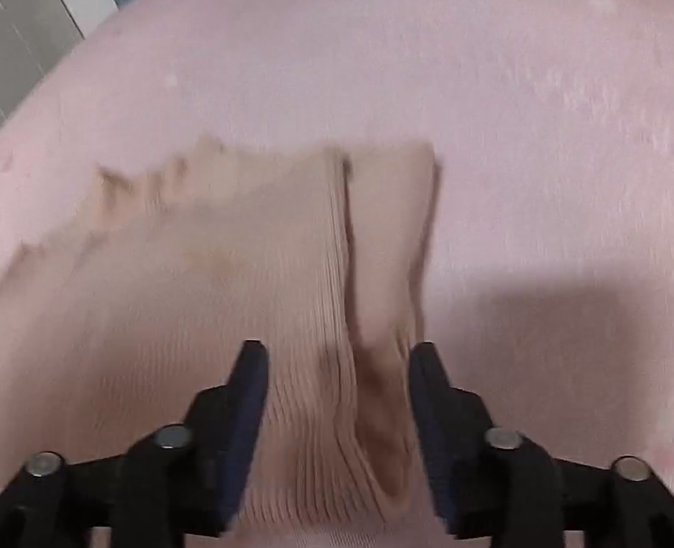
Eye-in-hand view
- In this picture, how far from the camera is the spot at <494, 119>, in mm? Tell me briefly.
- The camera sees the spot at <494, 119> at a depth of 292 mm.
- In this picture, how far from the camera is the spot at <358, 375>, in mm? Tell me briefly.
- The camera sees the spot at <358, 375> at a depth of 196 mm.
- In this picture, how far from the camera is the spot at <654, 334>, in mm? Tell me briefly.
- The camera sees the spot at <654, 334> at a depth of 169 mm.
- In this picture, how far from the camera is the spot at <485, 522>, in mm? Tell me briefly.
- The camera sees the spot at <485, 522> at a depth of 68 mm.
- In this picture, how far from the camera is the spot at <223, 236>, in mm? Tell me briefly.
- The camera sees the spot at <223, 236> at a depth of 277 mm.
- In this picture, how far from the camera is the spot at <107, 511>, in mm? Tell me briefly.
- The camera sees the spot at <107, 511> at a depth of 66 mm.
